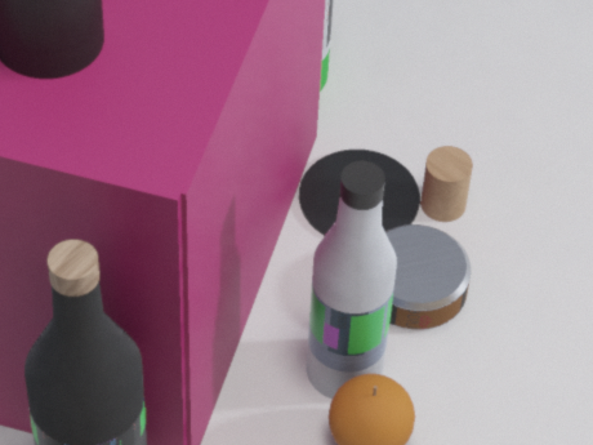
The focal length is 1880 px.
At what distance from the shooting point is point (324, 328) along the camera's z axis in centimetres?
137.3

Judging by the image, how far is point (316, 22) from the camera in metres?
1.458

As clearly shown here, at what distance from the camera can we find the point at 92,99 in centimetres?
119.0

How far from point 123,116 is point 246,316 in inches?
12.97

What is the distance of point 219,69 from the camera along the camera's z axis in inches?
47.67

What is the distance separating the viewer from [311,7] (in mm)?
1419

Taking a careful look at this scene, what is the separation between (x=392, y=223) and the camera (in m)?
1.541

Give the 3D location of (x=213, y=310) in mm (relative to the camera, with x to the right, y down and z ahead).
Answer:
(-59, 62, 1325)

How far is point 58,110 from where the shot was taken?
118.4 centimetres

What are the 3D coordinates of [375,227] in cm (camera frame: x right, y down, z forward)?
(5.5, 0.4, 130.0)

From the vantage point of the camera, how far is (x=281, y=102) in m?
1.393

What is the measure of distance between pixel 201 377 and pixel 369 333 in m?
0.127

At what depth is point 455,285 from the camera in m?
1.465

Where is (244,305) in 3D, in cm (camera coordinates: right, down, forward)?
(-4.0, 6.4, 144.7)
